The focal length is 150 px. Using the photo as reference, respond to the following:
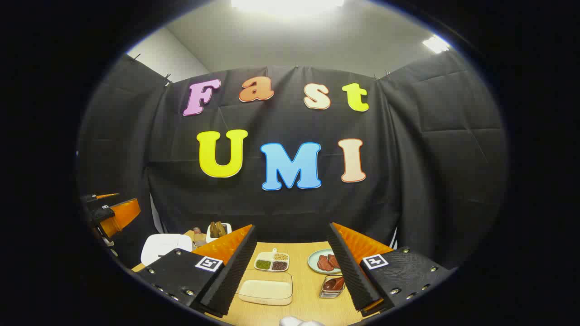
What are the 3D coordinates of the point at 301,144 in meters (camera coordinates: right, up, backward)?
(0.058, 0.144, -0.836)

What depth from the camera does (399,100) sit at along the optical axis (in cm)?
75.3

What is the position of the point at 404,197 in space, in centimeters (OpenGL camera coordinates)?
(70.6, -21.8, -68.4)

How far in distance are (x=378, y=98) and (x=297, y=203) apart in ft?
3.59

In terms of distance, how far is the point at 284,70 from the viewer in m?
0.86

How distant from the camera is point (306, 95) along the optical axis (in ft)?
2.81

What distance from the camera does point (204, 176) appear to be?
0.78 m

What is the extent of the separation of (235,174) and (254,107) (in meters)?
0.47

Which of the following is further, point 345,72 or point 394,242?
point 345,72

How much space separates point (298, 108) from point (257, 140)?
34.5 centimetres

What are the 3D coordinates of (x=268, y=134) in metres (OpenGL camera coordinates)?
(-0.131, 0.207, -0.822)

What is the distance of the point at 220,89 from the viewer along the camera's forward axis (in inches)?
31.83

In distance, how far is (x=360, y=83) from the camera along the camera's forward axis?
0.91 m

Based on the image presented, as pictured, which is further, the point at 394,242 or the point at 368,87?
the point at 368,87

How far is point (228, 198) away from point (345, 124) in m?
0.89

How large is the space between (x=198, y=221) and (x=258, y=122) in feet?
2.73

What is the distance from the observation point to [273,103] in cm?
83.2

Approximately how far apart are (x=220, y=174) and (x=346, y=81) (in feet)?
3.83

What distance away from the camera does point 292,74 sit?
861 millimetres

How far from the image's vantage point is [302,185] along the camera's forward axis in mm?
833
